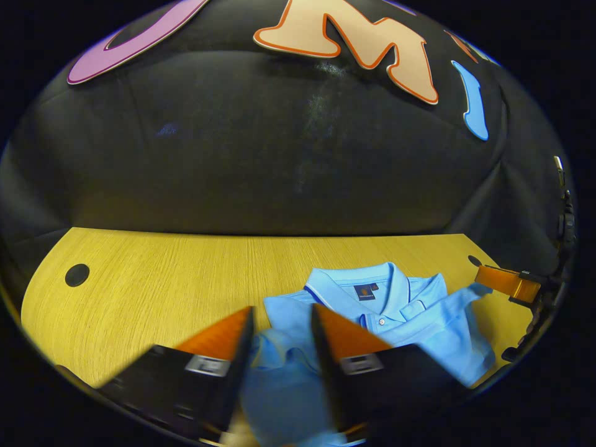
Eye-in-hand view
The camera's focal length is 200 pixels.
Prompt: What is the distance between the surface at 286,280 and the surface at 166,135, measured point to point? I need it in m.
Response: Roughly 0.26 m.

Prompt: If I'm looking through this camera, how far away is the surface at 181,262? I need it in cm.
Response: It's about 23 cm away.

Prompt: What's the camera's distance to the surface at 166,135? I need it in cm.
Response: 18 cm from the camera.

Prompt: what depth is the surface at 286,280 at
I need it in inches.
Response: 10 in from the camera.

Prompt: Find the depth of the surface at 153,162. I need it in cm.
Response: Somewhere near 19 cm.

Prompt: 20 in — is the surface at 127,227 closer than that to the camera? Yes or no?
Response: yes

